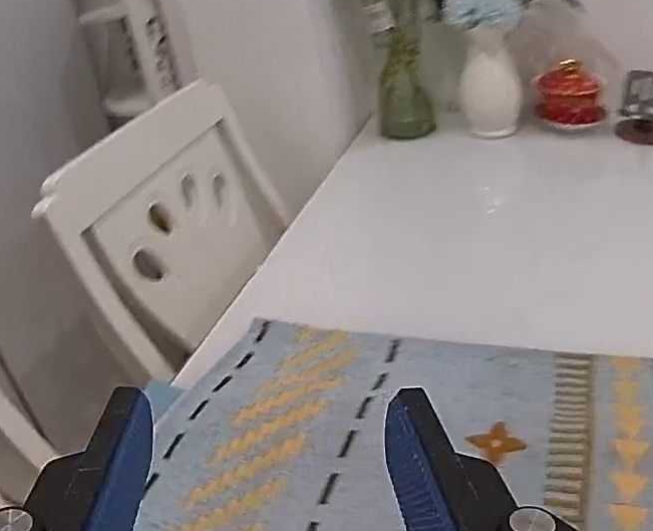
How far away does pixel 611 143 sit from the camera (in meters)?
0.828

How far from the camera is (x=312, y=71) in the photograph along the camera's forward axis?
86.3cm

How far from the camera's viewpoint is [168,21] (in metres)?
0.887

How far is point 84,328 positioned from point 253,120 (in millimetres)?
597

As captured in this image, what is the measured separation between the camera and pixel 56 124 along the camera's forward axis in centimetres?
108.8

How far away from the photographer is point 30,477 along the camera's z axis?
510mm

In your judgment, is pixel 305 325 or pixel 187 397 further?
pixel 305 325

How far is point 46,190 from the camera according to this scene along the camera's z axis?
566 mm

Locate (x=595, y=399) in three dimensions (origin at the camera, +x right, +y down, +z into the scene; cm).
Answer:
(20.7, 10.2, 43.5)

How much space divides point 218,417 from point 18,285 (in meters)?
0.747

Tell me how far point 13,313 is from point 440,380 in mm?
867

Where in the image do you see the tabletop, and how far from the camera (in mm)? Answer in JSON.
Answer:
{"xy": [556, 229], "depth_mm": 659}

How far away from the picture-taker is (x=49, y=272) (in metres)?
1.111

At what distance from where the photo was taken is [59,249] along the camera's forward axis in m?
0.566

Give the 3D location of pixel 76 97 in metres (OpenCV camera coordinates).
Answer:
(-0.492, -0.334, 1.127)

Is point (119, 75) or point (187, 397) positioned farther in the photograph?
point (119, 75)

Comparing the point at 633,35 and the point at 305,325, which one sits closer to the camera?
the point at 305,325

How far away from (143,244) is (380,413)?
1.146ft
